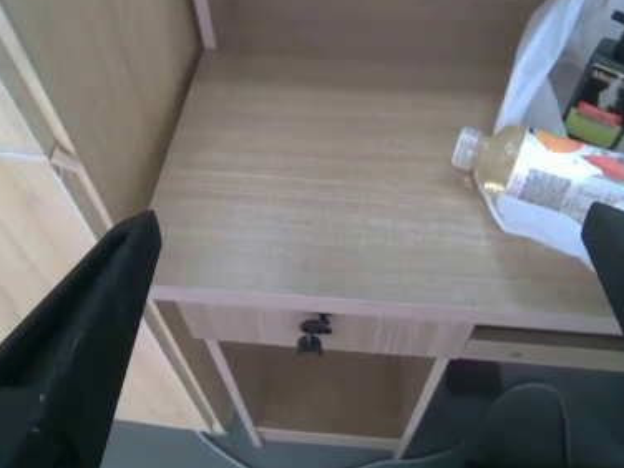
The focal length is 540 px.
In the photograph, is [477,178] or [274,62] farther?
[274,62]

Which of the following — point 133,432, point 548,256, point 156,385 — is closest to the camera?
point 548,256

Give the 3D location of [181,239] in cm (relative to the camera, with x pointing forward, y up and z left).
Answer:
(48.7, -0.6, 11.6)

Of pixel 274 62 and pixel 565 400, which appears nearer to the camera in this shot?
pixel 274 62

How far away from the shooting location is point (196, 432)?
1.048 meters

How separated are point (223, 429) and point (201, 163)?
0.637 metres

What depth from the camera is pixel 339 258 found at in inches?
18.72

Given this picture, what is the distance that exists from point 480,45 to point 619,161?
25.1cm

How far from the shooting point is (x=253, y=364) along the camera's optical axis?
0.859m

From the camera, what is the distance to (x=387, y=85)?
1.984ft

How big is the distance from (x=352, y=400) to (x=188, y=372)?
1.090 feet

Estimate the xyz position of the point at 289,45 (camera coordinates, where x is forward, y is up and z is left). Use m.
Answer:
(0.646, 0.217, 0.028)

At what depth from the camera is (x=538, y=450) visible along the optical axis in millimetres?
1025

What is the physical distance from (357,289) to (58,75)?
0.274 meters

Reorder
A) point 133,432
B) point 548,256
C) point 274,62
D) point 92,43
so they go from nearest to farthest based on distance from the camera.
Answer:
point 92,43, point 548,256, point 274,62, point 133,432

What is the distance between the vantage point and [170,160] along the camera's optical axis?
0.541 meters

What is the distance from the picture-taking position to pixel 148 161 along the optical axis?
54.5cm

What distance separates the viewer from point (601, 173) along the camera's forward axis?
0.454 m

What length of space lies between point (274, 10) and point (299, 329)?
1.318 feet

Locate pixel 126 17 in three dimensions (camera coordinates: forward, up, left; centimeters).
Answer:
(47.5, 18.4, 15.9)

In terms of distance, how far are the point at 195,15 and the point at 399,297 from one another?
15.52 inches

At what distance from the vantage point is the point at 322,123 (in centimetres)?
57.1

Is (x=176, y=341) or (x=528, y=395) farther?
(x=528, y=395)
